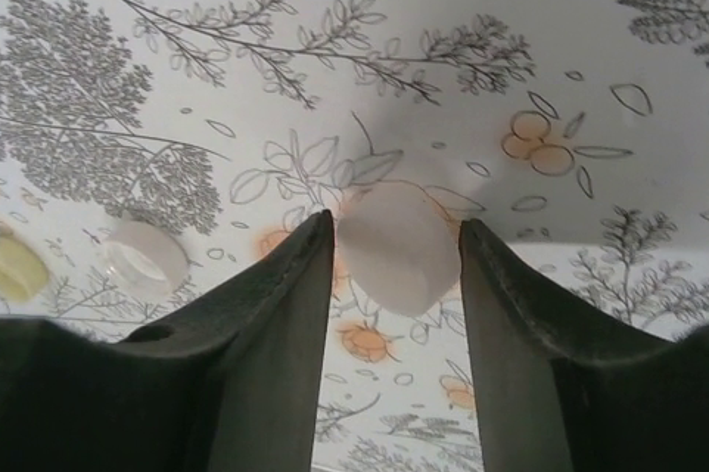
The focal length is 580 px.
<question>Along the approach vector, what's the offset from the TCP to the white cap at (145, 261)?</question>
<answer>2.1cm</answer>
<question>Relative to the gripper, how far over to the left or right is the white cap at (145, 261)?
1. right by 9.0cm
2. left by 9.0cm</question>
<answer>2. left by 9.0cm</answer>
